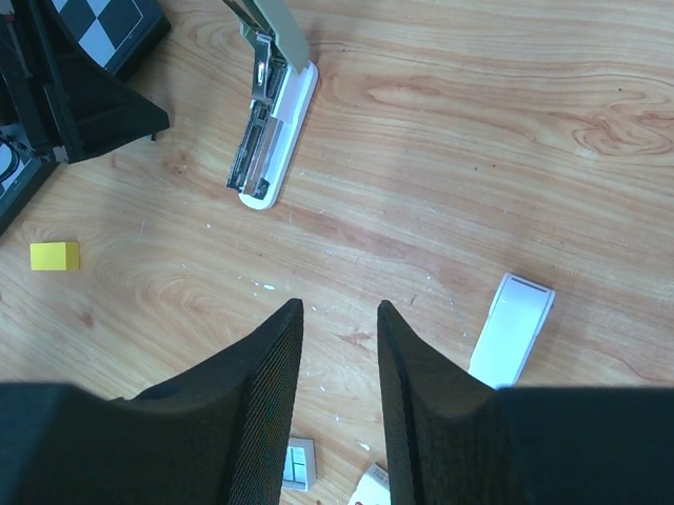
- jaw tips to the stapler @ <284, 71> forward along the gripper's pointing direction: 18.4 centimeters
- L/R offset from the jaws to the chessboard @ <117, 28>: left 18.1 centimeters
- Euclidean distance to the small yellow block @ <55, 255> from fingertips: 36.3 centimeters
- the chessboard @ <117, 28> approach depth from the gripper tips: 27.4 centimeters
- the stapler @ <284, 71> side relative to gripper (left/right): left
